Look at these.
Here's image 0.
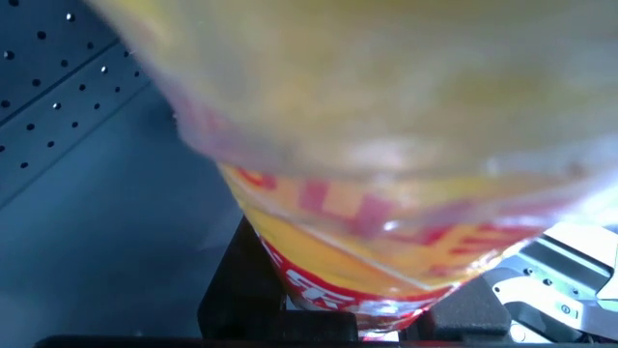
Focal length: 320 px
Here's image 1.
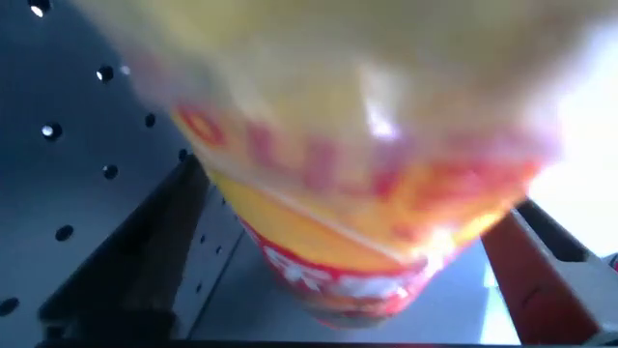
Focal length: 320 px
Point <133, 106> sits 119 millimeters from the camera.
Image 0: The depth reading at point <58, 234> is 248 millimeters.
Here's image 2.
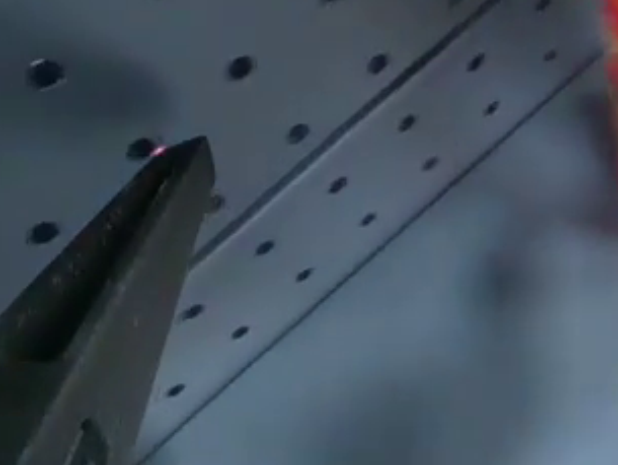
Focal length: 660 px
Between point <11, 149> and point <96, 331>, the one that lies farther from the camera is point <11, 149>.
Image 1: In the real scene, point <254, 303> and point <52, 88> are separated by 150 millimeters, point to point.
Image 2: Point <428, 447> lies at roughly 181 millimeters from the camera.
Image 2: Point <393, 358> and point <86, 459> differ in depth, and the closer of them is point <86, 459>.
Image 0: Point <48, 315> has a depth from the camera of 222 millimeters.
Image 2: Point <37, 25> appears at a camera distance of 115 millimeters.
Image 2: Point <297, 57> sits 146 millimeters from the camera.
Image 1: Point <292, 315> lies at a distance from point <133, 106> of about 144 millimeters.
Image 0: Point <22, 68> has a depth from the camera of 224 millimeters.
